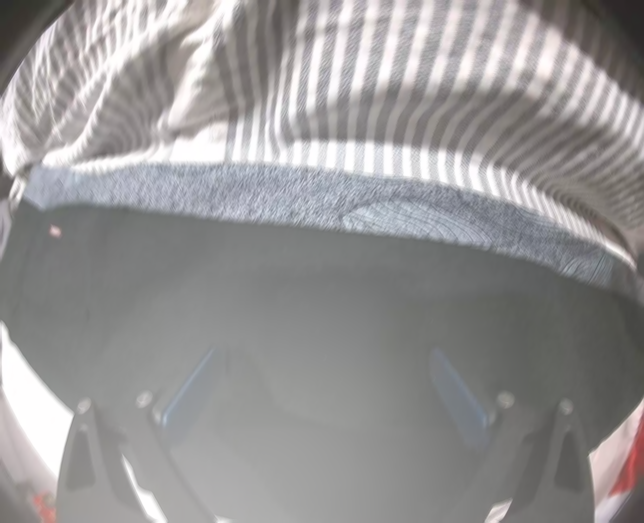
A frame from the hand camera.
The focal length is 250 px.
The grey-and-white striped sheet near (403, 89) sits 105 mm from the camera.
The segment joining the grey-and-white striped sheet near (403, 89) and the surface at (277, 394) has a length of 177 mm.
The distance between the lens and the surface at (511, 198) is 141 mm.
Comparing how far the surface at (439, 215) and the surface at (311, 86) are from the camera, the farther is the surface at (439, 215).
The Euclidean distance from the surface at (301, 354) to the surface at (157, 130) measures 205 mm.
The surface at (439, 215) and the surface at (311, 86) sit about 117 mm from each other.
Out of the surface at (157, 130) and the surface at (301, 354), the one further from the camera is the surface at (157, 130).
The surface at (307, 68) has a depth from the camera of 106 mm.
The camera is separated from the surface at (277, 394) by 114 mm.
